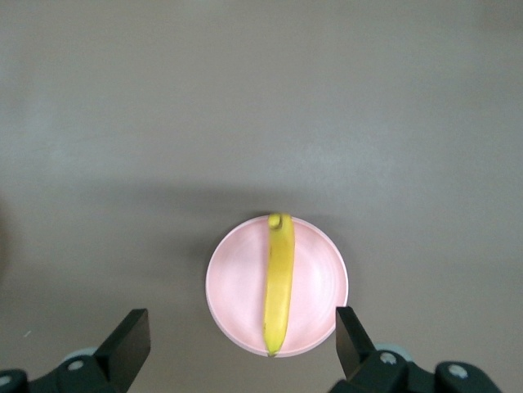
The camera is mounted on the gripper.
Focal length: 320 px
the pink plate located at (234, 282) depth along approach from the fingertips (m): 0.28
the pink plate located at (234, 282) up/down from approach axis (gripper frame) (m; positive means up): -0.09
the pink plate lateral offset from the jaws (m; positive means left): 0.03
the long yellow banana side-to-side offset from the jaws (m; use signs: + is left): -0.03
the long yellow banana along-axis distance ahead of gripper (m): 0.23
